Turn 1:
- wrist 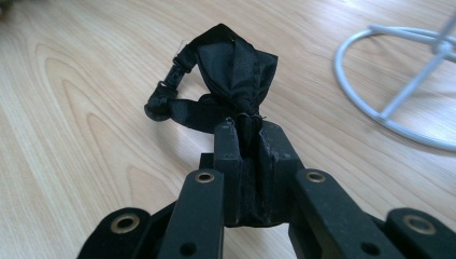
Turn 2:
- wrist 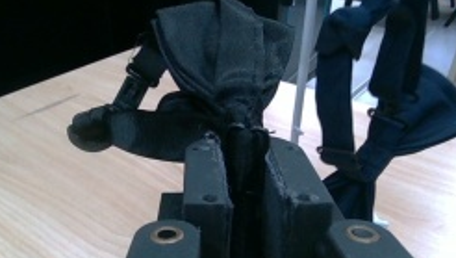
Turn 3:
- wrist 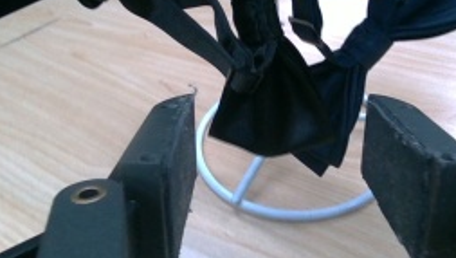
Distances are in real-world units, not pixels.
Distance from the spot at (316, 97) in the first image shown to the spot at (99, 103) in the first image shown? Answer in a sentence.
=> Measured point to point, the spot at (99, 103) in the first image shown and the spot at (316, 97) in the first image shown are 16 centimeters apart.
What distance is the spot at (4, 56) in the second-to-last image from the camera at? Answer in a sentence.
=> Along the camera's viewing axis, the spot at (4, 56) in the second-to-last image is 107 centimeters out.
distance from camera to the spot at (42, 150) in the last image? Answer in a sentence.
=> In camera coordinates, the spot at (42, 150) in the last image has a depth of 29 centimeters.
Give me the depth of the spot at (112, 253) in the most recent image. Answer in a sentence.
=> Along the camera's viewing axis, the spot at (112, 253) in the most recent image is 5 centimeters out.
